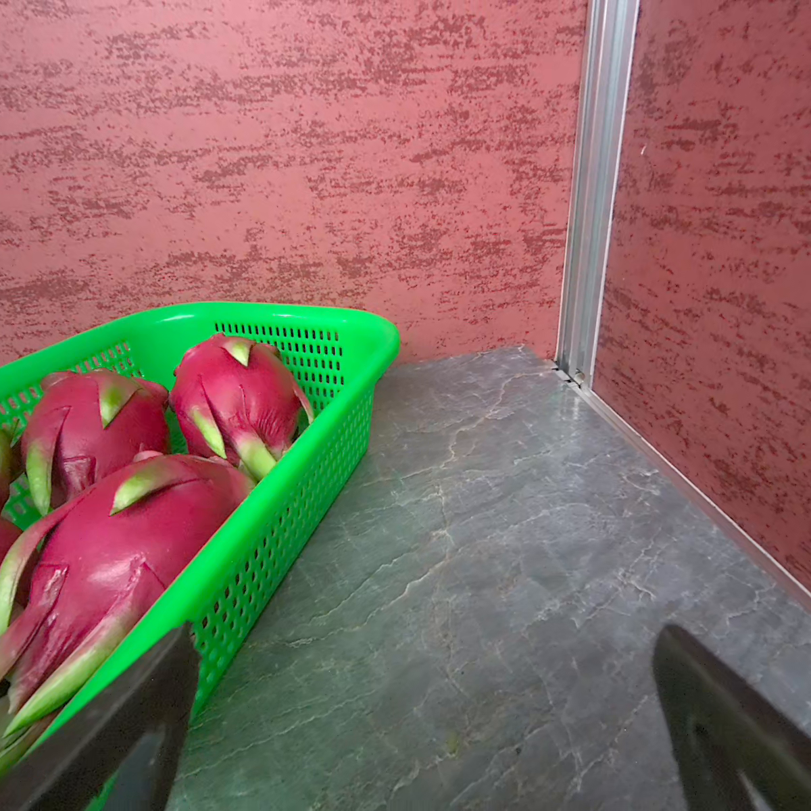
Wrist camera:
The separation between the fingertips and the basket seen at (136, 345) measures 16.1 in.
